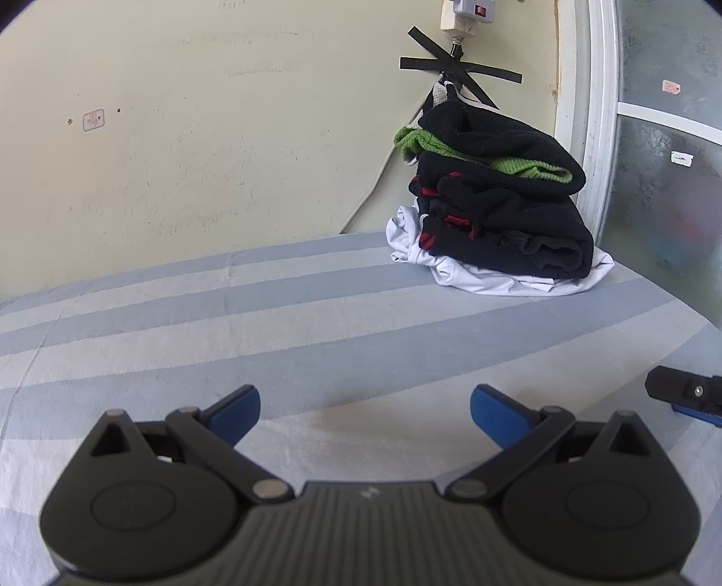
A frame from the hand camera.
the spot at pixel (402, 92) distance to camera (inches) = 15.8
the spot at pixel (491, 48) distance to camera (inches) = 15.8
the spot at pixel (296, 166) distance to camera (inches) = 16.1
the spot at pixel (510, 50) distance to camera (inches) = 16.1
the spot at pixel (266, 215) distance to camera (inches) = 16.8
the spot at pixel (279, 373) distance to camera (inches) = 8.6
